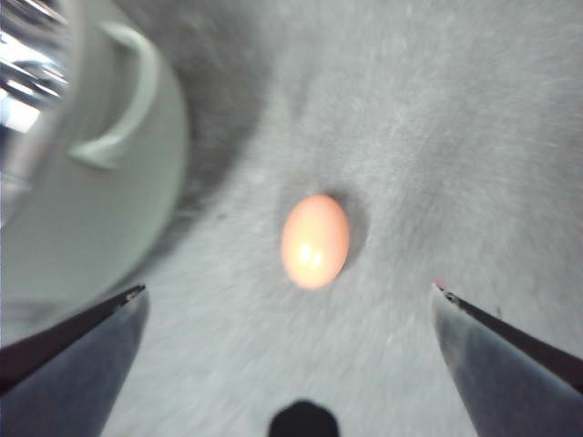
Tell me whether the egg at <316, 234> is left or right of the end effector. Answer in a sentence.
The egg at <316, 234> lies to the gripper's right.

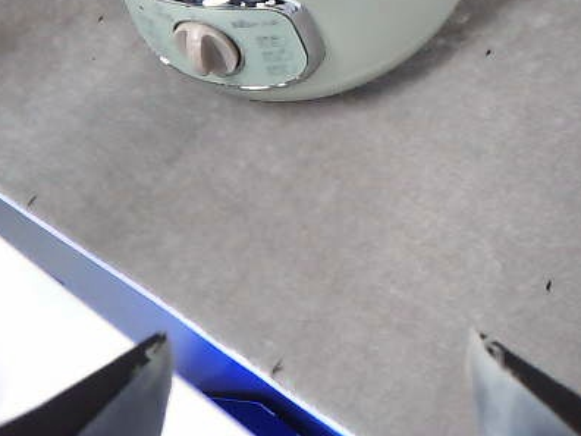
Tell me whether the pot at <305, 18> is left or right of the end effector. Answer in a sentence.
The pot at <305, 18> lies to the gripper's left.

